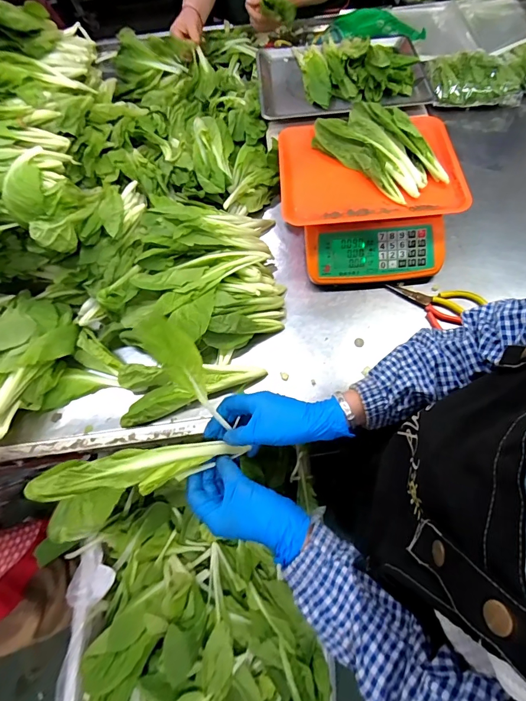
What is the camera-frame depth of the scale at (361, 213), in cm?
69.7
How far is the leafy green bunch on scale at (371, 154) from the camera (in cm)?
66.0
